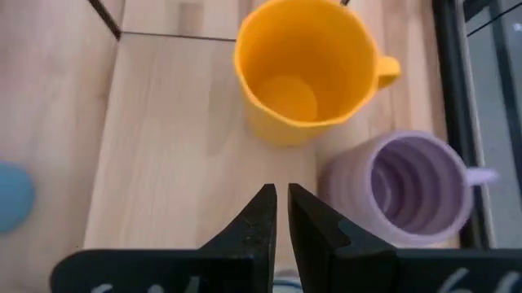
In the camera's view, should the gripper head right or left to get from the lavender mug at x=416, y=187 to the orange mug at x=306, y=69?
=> left
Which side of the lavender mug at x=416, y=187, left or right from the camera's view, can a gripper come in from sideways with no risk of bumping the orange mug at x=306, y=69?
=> right
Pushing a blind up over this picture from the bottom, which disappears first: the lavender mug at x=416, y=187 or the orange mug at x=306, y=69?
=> the lavender mug
